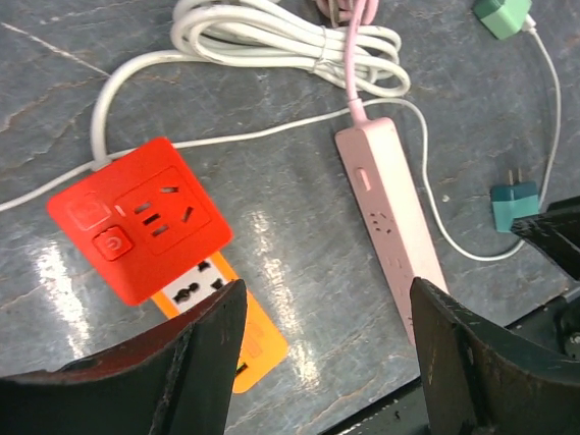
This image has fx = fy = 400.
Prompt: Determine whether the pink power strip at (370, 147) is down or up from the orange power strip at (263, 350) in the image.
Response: Up.

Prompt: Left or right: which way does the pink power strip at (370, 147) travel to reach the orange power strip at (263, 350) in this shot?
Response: Left.

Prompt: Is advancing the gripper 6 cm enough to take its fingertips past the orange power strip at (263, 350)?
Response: Yes.

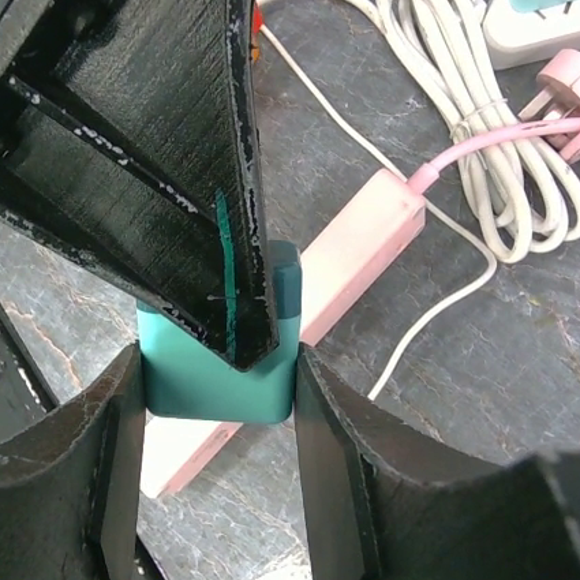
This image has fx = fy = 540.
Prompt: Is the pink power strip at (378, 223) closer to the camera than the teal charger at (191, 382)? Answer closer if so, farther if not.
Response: Farther.

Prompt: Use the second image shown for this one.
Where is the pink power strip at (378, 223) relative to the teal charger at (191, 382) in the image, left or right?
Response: Right.

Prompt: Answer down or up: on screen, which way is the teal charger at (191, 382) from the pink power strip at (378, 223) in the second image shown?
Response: Down.

